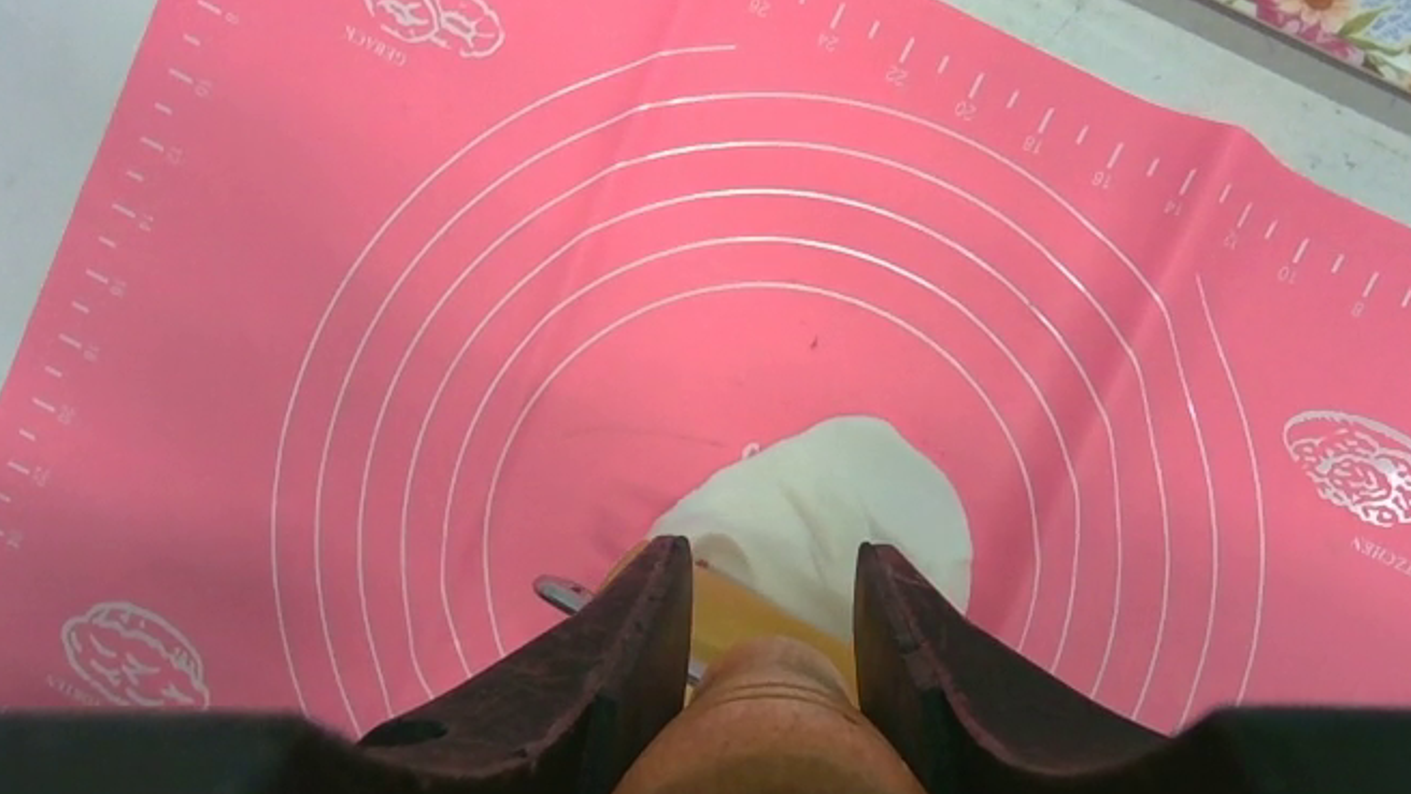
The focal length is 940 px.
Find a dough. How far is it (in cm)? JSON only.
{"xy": [839, 489], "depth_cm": 24.1}
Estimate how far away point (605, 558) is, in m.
0.248
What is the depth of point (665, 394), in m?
0.243
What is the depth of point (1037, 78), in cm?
23.1
